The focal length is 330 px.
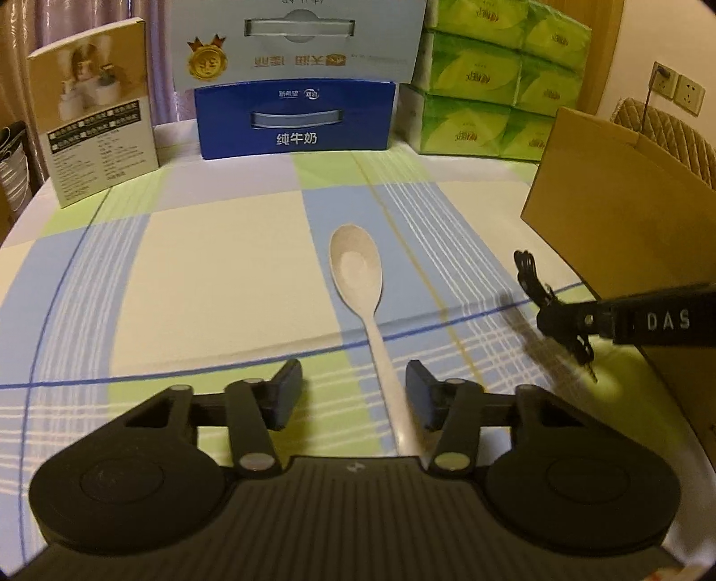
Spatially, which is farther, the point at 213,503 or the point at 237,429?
the point at 237,429

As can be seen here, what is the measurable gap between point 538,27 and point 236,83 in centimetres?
38.3

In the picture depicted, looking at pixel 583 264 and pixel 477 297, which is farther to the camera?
pixel 583 264

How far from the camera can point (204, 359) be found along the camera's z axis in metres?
0.17

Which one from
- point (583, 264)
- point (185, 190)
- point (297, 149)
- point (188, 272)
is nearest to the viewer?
point (188, 272)

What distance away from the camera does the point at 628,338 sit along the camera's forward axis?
101 mm

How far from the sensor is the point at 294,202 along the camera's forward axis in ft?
0.95

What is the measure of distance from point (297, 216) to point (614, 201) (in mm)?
268

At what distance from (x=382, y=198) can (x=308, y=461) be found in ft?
0.91

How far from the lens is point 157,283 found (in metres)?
0.21

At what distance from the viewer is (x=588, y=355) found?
0.515ft

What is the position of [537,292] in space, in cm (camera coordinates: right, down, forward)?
(10.9, 0.5, 17.8)

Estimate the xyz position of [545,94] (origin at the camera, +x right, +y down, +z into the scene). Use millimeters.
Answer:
(267, -268, 354)

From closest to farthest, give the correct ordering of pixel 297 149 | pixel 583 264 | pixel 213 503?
pixel 213 503
pixel 583 264
pixel 297 149

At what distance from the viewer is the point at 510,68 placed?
12.76 inches

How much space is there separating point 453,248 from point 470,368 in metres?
0.11

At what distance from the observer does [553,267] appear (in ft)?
0.87

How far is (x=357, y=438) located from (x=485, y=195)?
0.967ft

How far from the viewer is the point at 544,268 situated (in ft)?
0.86

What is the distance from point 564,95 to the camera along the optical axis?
0.36 metres

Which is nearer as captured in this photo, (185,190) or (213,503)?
(213,503)

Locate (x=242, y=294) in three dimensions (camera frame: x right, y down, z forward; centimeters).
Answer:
(-7.3, 0.6, 20.9)
